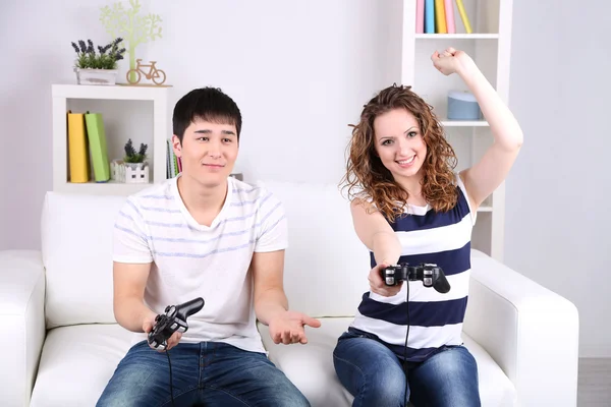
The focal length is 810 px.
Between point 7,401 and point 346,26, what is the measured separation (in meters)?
2.19

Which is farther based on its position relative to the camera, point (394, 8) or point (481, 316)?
point (394, 8)

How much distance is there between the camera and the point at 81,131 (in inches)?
125

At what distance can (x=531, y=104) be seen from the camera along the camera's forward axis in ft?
11.6

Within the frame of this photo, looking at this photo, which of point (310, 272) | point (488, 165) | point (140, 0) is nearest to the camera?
point (488, 165)

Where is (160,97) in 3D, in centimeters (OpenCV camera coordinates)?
(-57, -42, 318)

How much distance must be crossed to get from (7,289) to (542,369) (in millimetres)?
1415

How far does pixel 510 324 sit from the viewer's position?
212 cm

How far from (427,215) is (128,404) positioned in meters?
0.83

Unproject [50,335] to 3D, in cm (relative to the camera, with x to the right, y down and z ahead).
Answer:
(-73, 38, 233)

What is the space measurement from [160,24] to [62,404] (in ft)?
6.30

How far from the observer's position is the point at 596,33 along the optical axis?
350 cm

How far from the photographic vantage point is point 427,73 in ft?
11.4

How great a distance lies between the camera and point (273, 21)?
3518 mm

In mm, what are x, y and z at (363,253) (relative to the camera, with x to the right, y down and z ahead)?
(176, 155, 2484)

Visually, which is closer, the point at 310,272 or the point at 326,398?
the point at 326,398

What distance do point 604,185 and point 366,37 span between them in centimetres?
124

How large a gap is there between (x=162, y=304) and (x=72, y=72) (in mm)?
1735

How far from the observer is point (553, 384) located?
2.13 meters

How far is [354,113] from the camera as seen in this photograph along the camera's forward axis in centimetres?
359

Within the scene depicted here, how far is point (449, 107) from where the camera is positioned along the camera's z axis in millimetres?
3316

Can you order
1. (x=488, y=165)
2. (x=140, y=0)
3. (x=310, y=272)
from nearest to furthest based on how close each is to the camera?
1. (x=488, y=165)
2. (x=310, y=272)
3. (x=140, y=0)

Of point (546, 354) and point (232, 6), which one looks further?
point (232, 6)
